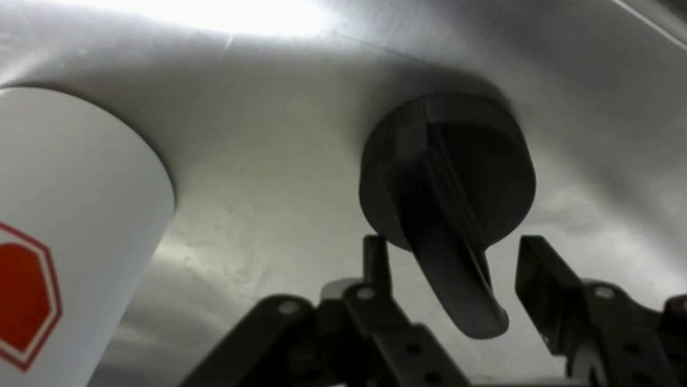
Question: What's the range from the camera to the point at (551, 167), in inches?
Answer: Approx. 8.6 inches.

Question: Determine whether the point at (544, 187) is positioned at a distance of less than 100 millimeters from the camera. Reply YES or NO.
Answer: NO.

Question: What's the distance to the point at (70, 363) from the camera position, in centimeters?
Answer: Approx. 15.6 centimeters.

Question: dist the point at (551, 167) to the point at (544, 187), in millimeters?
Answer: Approx. 11 millimeters.

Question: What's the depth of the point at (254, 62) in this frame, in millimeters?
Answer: Approx. 197 millimeters.

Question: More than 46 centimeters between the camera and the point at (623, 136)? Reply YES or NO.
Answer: NO.

